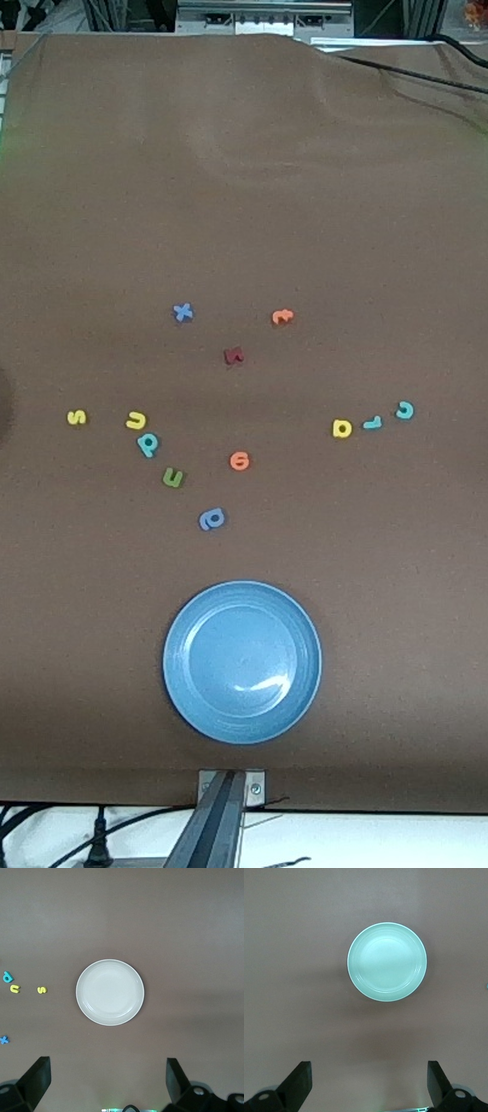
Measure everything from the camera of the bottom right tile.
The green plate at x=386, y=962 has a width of 0.196 m.
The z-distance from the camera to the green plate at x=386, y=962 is 0.514 m.
